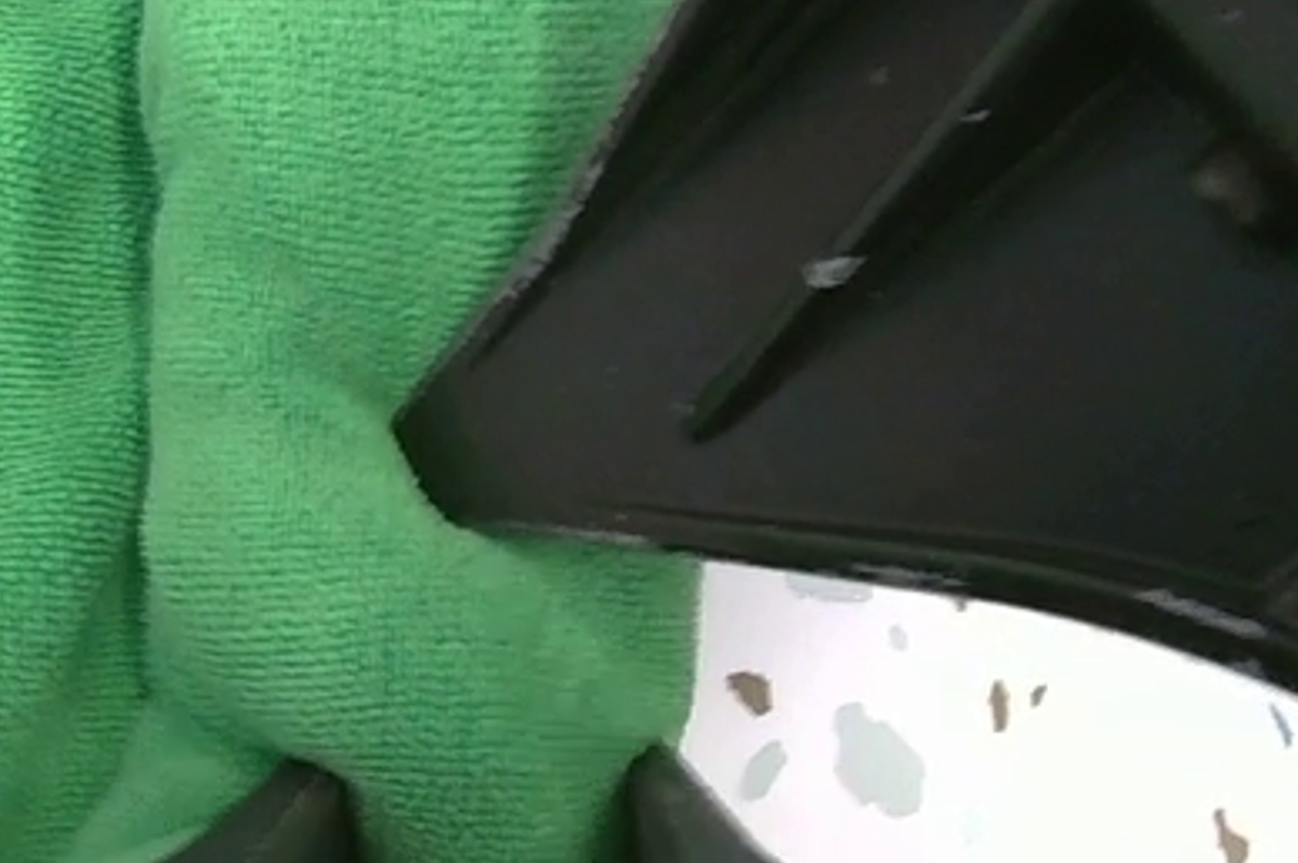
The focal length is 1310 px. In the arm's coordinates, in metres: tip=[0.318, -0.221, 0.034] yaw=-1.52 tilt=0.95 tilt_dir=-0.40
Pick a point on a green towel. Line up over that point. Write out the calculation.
Green towel: pixel (58, 229)
Going straight down, the gripper lands at: (488, 770)
Offset right in the picture: about -0.042 m
Offset up in the picture: about 0.061 m
Picture right, in the arm's axes = (cos(yaw), sin(yaw)) = (cos(-1.52), sin(-1.52)) = (0.051, -0.999)
Picture up, in the arm's axes = (-sin(yaw), cos(yaw)) = (0.999, 0.051)
Move = offset right * picture right + offset up * picture up = -0.042 * (0.051, -0.999) + 0.061 * (0.999, 0.051) = (0.059, 0.045) m
New position = tip + move = (0.318, -0.221) + (0.059, 0.045) = (0.377, -0.176) m
Distance to move = sqrt(0.059^2 + 0.045^2) = 0.074 m
Already lined up (within 0.02 m)? 0.074 >= 0.02, so no
